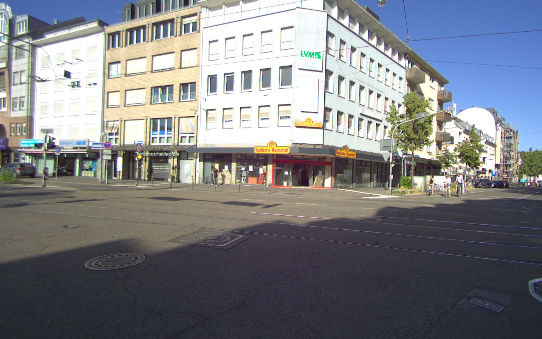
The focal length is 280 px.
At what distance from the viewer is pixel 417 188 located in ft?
85.6

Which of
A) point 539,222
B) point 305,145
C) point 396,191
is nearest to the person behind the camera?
point 539,222

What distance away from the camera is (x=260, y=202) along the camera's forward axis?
11604mm

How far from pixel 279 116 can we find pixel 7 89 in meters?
39.4

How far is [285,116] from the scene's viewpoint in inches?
901

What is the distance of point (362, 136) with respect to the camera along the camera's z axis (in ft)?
92.0

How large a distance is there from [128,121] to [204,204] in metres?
24.3

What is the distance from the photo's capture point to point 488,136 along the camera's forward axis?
7462 cm

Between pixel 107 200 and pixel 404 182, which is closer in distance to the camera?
pixel 107 200

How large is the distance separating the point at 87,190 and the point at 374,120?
1036 inches

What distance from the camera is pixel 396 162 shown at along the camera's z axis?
34.1 meters

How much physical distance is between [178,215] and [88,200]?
461 centimetres

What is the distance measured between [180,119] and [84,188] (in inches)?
557

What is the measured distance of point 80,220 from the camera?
6615mm

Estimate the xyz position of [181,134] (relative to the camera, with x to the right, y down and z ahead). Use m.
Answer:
(-9.08, -3.55, 27.61)

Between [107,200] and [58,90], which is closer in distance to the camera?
[107,200]

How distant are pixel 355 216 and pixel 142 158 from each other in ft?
84.4

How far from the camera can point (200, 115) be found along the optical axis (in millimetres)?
25961

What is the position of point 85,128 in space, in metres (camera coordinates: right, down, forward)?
(-21.77, -4.79, 32.36)

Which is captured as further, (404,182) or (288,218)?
(404,182)

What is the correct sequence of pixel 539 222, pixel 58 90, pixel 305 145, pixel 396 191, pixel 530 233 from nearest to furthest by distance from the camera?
pixel 530 233 → pixel 539 222 → pixel 305 145 → pixel 396 191 → pixel 58 90

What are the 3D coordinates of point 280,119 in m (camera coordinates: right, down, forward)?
(0.62, -4.13, 23.10)

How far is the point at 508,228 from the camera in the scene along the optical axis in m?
7.76
